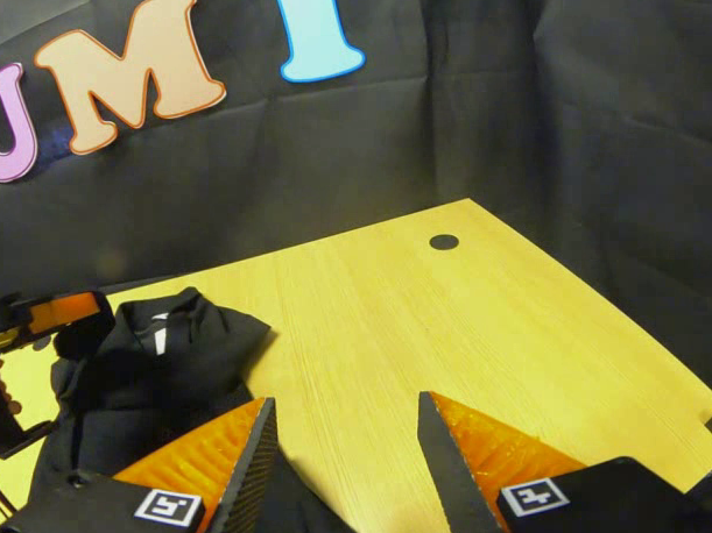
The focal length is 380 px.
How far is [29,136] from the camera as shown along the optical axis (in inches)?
21.39

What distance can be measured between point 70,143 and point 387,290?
0.70m

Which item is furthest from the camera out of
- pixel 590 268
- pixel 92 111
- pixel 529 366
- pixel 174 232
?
pixel 590 268

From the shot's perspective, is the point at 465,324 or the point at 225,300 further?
the point at 225,300

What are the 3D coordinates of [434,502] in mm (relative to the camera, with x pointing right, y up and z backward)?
(69, -222, -259)

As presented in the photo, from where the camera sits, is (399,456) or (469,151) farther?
(469,151)

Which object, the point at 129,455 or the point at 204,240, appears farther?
the point at 204,240

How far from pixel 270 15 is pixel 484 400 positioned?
0.76m

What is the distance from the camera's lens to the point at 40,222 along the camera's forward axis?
64.4 centimetres

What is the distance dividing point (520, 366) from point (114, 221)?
0.80 m

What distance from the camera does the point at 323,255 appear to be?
68.9cm

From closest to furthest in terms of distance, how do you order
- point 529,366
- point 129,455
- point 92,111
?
point 129,455 → point 529,366 → point 92,111

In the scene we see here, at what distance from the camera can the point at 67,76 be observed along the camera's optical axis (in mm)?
500

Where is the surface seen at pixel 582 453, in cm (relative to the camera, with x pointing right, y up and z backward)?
(21.3, -19.4, -27.0)

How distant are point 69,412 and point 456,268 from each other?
1.962 ft

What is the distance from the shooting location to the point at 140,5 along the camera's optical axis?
1.537 feet

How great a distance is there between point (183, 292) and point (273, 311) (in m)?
0.17

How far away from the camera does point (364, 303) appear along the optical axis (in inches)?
21.20

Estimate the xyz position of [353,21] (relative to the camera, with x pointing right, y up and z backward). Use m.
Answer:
(0.005, 0.512, -0.576)

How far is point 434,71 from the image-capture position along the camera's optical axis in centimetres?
64.8

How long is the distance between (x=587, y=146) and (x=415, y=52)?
0.45 meters

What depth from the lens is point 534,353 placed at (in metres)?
0.40

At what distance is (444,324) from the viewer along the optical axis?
0.47m
